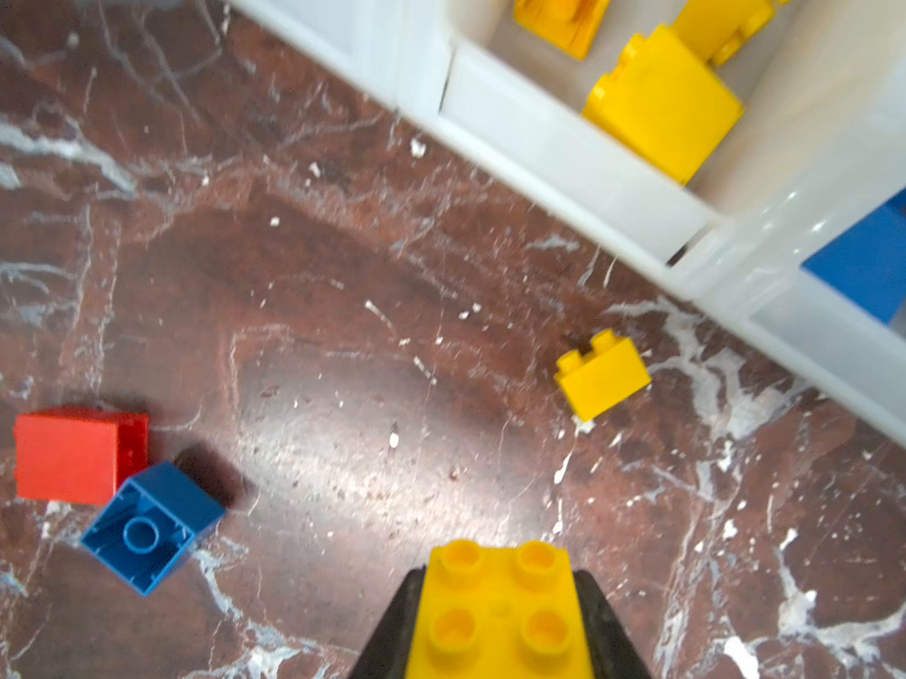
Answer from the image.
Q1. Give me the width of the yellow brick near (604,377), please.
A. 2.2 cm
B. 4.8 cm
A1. A

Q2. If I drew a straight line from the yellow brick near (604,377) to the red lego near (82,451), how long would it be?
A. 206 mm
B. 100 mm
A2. A

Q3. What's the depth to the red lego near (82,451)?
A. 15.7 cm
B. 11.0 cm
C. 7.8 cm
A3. A

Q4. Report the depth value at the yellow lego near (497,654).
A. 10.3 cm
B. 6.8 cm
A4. B

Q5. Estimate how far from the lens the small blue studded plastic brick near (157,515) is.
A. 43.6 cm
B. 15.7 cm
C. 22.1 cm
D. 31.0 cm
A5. B

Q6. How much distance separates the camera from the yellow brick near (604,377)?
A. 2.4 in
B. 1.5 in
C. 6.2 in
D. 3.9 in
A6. C

